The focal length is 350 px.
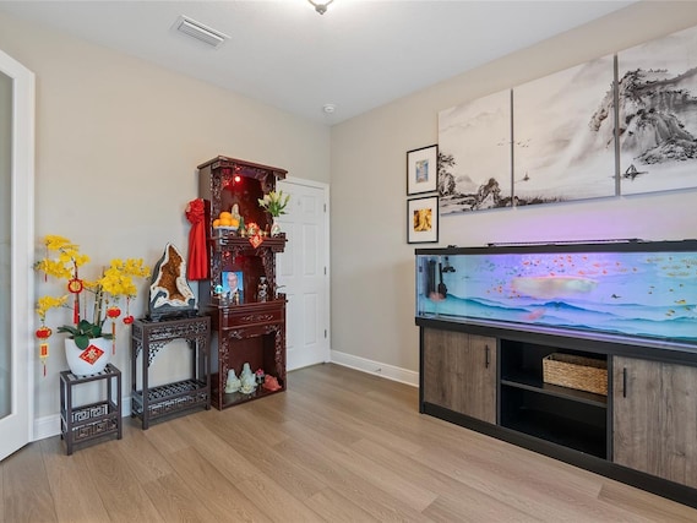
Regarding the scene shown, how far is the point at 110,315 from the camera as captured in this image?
2.32 meters

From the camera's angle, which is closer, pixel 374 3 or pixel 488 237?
pixel 374 3

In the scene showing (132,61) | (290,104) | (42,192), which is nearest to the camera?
(42,192)

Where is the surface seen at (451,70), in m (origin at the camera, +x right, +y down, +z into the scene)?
(0.87, -1.62, 3.05)

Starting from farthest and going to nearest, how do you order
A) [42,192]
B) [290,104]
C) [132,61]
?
[290,104] > [132,61] > [42,192]

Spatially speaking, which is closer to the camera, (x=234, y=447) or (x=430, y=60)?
(x=234, y=447)

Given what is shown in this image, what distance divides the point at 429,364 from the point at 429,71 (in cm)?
244

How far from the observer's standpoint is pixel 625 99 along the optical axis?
91.5 inches

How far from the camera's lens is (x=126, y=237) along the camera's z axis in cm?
268

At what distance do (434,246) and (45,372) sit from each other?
3101 mm

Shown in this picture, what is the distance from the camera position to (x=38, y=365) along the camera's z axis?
2.27 metres

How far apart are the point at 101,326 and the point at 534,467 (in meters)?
2.90

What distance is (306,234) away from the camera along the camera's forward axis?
4.00 meters

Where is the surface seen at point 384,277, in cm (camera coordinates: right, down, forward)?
(36, 16, 367)

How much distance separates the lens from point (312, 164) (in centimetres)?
406

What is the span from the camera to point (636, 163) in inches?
90.0

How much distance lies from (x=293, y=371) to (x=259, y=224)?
1.62m

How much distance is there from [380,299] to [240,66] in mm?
2487

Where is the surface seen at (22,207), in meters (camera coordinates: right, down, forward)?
(-2.08, -0.34, 2.16)

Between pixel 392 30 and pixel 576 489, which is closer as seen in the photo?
pixel 576 489

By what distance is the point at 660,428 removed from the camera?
6.20ft

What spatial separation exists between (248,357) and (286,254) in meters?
1.13

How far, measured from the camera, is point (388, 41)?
2604 mm
